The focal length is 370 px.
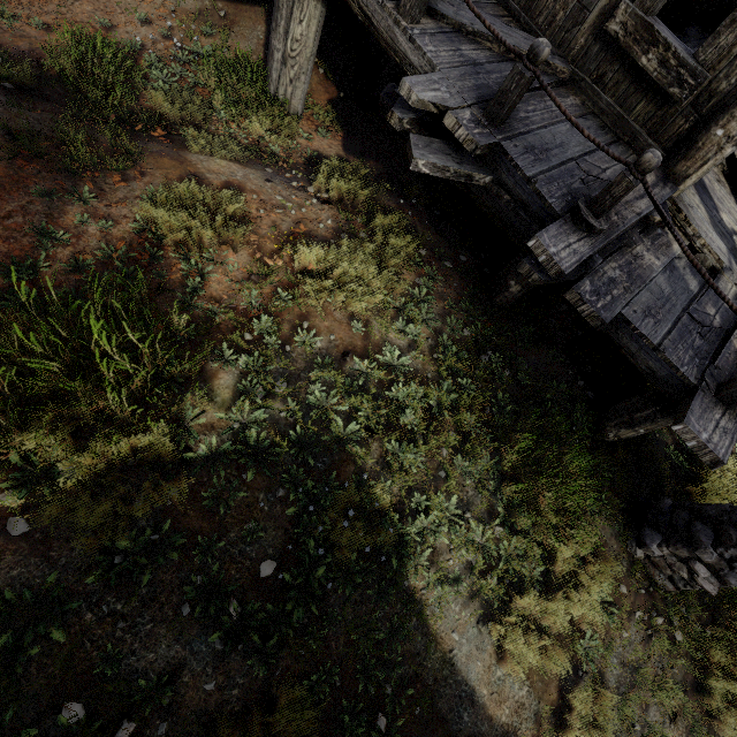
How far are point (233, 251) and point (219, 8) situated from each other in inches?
219

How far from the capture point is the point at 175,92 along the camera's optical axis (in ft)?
17.6

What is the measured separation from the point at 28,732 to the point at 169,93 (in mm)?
6858

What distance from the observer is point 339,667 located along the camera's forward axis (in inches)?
112

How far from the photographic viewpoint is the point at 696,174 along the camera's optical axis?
4.63 m

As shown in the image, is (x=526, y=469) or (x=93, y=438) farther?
(x=526, y=469)

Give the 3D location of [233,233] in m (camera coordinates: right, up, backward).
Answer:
(-1.43, 1.43, -3.89)

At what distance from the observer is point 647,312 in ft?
13.1

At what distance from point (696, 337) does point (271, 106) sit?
669 centimetres

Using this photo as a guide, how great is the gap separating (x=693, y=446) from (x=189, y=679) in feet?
14.8

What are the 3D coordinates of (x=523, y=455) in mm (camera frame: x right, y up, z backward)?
(1559, -875, -3709)

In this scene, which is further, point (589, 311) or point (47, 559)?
point (589, 311)

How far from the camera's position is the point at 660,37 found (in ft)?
14.0

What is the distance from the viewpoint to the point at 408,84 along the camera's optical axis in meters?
3.75

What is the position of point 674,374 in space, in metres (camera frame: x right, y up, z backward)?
(3.16, -0.07, -3.80)

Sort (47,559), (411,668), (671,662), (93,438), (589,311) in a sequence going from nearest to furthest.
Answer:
(47,559)
(93,438)
(411,668)
(589,311)
(671,662)

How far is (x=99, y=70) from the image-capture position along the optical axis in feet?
15.9

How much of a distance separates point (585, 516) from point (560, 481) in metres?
0.50

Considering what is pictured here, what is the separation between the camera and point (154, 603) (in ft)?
8.18

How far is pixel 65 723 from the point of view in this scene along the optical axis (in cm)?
210

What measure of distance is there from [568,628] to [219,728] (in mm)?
3147

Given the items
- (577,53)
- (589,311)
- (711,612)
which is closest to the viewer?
(589,311)
